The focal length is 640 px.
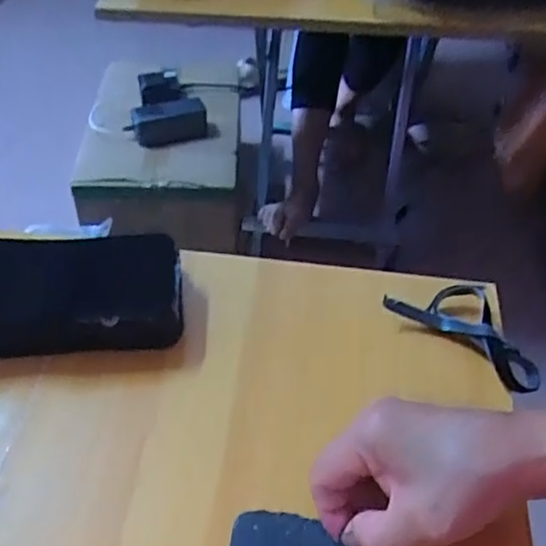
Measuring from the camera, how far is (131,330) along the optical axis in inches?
15.94

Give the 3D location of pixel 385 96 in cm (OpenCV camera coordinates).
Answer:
(25.3, -39.6, 156.7)

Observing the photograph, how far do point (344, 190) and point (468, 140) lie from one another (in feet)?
0.997

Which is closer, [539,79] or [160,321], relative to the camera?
[160,321]

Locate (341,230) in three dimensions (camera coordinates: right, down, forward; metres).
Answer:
(0.121, -0.072, 1.209)

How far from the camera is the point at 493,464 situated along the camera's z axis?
0.285 meters

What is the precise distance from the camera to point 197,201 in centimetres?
109.4

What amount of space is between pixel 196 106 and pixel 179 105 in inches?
1.36

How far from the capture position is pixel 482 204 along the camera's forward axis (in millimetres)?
1264

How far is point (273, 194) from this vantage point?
1.545m

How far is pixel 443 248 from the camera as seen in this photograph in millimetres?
1244

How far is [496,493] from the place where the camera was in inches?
11.31

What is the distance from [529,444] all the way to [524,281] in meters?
0.837

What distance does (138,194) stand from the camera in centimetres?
107.4

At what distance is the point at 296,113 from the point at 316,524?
3.170 feet

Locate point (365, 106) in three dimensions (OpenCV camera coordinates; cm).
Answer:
(20.7, -37.8, 157.3)

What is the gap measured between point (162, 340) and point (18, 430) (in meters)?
0.106

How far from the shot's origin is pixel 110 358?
0.409 meters

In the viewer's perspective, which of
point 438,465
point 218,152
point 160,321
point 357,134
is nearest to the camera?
point 438,465

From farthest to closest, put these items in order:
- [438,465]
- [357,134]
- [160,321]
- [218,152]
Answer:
[357,134]
[218,152]
[160,321]
[438,465]

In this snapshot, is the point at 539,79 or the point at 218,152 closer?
the point at 218,152

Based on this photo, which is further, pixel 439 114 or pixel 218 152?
pixel 439 114
